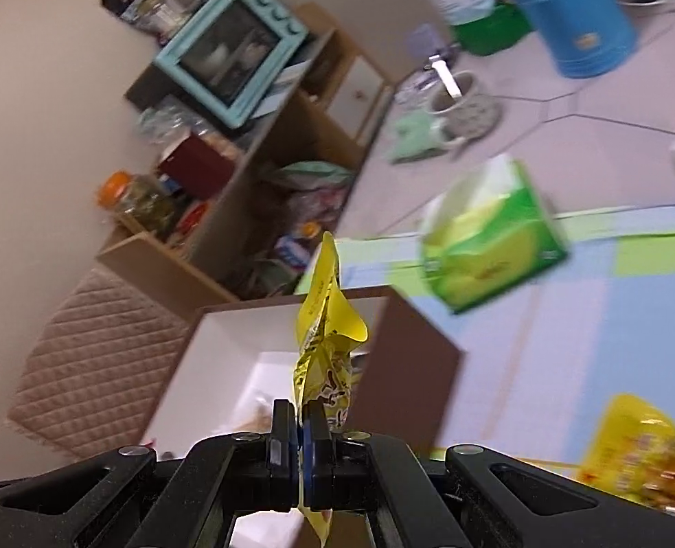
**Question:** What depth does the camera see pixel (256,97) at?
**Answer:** Roughly 53 in from the viewpoint.

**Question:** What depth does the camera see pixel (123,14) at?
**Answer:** Roughly 56 in from the viewpoint.

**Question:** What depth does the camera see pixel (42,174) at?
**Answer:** Roughly 49 in from the viewpoint.

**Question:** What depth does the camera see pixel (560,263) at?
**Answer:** Roughly 18 in from the viewpoint.

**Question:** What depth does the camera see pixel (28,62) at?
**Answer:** Roughly 48 in from the viewpoint.

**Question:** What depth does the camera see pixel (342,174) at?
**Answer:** Roughly 58 in from the viewpoint.

